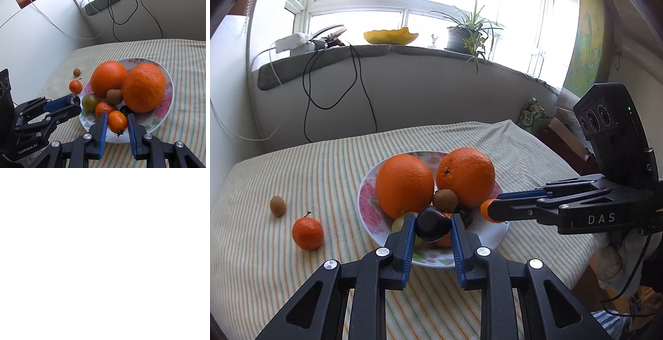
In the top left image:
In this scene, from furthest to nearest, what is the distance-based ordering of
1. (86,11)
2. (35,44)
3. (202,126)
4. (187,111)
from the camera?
(86,11) → (35,44) → (187,111) → (202,126)

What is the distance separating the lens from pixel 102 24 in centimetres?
54.5

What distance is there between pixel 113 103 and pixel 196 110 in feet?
0.459

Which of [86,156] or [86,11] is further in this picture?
[86,11]

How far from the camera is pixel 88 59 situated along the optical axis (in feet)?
1.287

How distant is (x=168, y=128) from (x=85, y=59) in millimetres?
360

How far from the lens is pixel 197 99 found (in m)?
0.123

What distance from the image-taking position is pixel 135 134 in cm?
8.0

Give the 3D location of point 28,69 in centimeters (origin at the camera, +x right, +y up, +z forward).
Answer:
(-34.2, 7.1, 39.2)

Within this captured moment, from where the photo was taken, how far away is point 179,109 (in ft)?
0.435

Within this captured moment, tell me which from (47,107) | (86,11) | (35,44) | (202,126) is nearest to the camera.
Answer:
(202,126)

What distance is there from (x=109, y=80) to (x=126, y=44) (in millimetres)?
210

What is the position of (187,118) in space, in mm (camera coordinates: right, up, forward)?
(127, -52, 116)

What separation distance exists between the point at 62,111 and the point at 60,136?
0.133 metres

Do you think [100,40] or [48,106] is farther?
[100,40]

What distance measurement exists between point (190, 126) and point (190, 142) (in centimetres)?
2.4

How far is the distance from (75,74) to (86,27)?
1.350ft

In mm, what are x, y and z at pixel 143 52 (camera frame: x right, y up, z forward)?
(109, 87, 265)

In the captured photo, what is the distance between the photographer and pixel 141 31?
0.459 meters

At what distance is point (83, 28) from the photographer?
587mm

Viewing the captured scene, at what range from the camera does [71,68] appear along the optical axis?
16.48 inches

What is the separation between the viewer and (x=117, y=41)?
590 millimetres

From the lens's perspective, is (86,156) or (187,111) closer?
(86,156)
